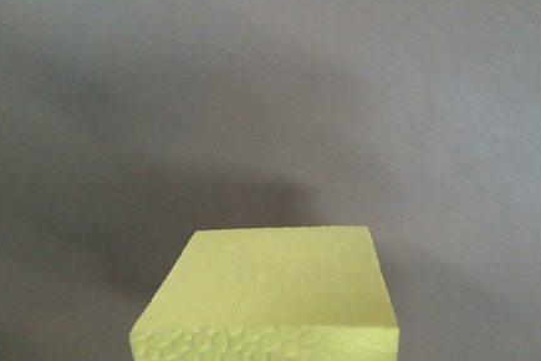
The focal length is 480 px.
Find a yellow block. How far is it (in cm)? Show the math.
Location: (265, 344)
Edge pixels: (133, 354), (396, 354)
Apparent span = 396 - 133 = 263 px
Real span ≈ 5.8 cm
Depth = focal length · real span / apparent span = 480 · 5.8 / 263 = 10.6 cm
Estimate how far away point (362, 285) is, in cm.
12.2
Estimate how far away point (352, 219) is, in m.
0.22
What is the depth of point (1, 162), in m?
0.23
